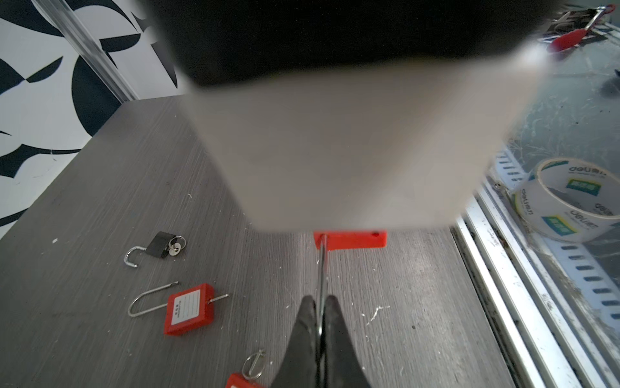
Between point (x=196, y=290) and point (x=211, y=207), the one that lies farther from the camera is point (x=211, y=207).
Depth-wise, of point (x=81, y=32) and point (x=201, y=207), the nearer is point (x=201, y=207).
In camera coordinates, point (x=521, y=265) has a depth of 0.253 meters.
